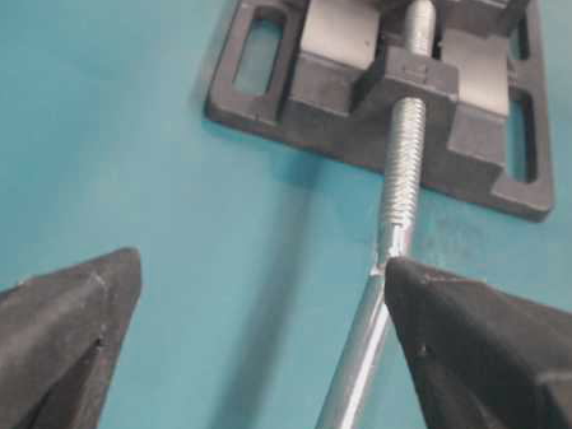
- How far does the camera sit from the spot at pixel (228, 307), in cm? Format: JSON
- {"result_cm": 30.0}
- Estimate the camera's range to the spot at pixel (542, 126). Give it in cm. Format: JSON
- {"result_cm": 41.1}
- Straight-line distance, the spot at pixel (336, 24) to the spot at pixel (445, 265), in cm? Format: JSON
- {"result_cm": 12.3}
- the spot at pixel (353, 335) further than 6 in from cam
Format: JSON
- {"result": true}
